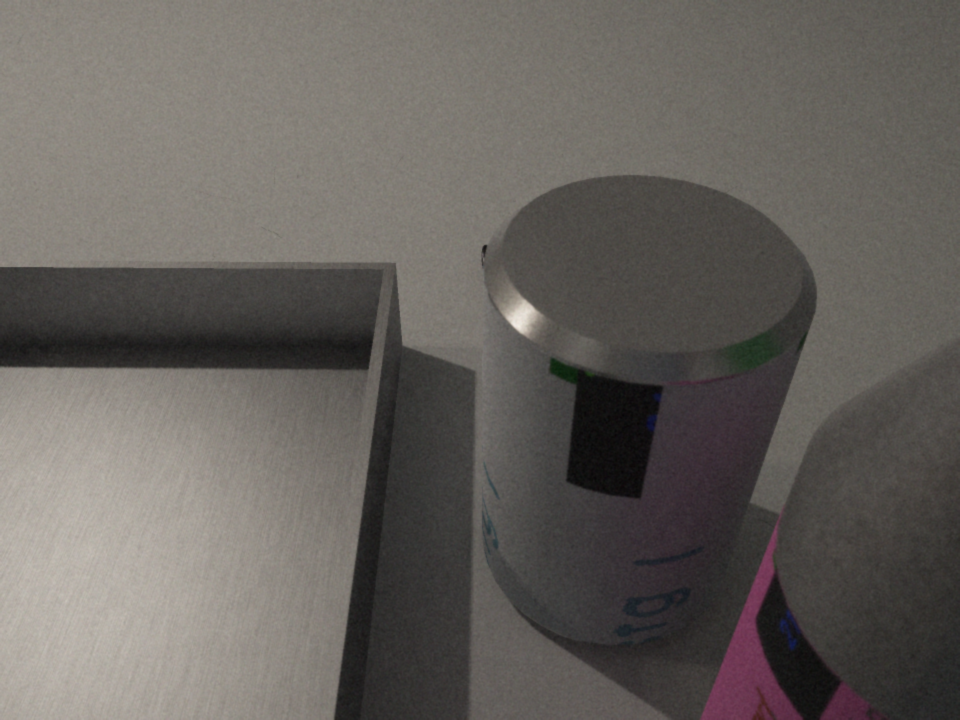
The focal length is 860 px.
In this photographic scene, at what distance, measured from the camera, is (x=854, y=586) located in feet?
0.388

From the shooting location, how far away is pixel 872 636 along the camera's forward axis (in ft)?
0.386

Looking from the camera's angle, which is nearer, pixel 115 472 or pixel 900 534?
pixel 900 534

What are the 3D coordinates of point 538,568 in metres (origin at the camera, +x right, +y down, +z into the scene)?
(0.015, 0.054, 0.225)

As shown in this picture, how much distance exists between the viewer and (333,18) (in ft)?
1.870

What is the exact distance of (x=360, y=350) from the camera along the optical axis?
327 mm

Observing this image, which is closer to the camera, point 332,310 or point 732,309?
point 732,309

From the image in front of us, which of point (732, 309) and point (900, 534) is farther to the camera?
point (732, 309)

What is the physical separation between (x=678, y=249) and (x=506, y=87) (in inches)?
13.06

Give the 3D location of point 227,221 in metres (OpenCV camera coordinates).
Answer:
(-0.116, -0.064, 0.396)

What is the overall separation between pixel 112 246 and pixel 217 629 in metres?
0.208

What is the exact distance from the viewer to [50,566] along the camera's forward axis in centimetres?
25.7

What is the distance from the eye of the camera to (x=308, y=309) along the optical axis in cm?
31.7

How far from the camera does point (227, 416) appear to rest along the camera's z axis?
30.2cm

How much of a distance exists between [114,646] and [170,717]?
2.9 cm

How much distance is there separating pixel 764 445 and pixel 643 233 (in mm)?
57

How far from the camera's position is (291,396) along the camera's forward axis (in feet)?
1.015

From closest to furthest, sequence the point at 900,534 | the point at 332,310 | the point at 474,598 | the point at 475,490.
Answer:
the point at 900,534 → the point at 474,598 → the point at 475,490 → the point at 332,310

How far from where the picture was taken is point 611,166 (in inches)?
17.00

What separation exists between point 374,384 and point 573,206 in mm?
90

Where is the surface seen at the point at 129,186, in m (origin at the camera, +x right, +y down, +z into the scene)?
(-0.170, -0.084, 0.418)

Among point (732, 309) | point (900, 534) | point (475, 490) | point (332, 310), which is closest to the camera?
point (900, 534)

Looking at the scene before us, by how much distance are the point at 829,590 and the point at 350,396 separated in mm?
210
